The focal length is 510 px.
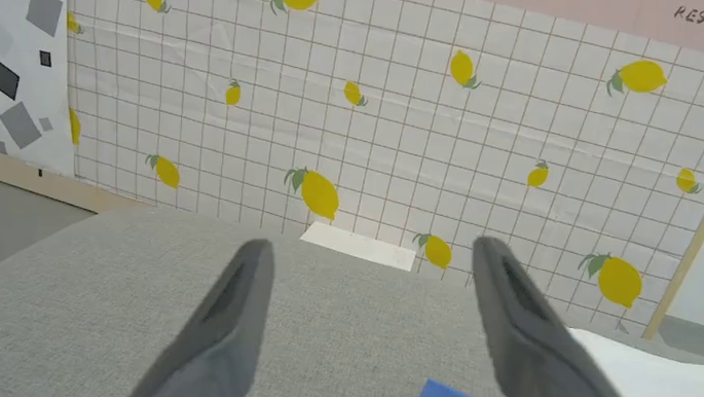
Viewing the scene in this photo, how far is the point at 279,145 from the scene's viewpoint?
1.027 meters

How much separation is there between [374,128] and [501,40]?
0.877ft

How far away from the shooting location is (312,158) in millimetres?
1018

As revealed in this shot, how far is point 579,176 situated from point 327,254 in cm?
59.3

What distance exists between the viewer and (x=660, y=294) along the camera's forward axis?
0.928 m

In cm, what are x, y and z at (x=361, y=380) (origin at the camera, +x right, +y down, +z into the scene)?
(0.6, 12.2, 33.5)

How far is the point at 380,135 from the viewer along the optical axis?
38.12 inches

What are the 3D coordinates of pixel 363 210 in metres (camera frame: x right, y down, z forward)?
(0.022, 0.023, 1.028)

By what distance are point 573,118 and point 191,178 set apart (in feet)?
2.533

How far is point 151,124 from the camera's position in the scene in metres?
1.084

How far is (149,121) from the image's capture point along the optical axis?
1084mm

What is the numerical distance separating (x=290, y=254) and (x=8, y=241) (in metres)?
0.869

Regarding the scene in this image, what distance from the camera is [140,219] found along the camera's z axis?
511mm

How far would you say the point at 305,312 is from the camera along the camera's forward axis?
0.400m

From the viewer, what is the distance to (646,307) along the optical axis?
94.0 cm

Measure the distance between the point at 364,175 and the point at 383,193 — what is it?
53 mm

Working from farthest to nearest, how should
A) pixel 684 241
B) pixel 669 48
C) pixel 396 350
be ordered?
1. pixel 684 241
2. pixel 669 48
3. pixel 396 350

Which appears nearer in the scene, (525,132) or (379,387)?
(379,387)

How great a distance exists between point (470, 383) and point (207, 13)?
2.829 feet

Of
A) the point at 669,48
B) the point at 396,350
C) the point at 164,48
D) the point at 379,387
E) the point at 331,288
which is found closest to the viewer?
the point at 379,387

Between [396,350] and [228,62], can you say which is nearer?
[396,350]

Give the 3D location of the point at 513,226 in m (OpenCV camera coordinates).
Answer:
(0.305, 0.053, 0.959)

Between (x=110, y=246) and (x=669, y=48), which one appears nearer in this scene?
(x=110, y=246)
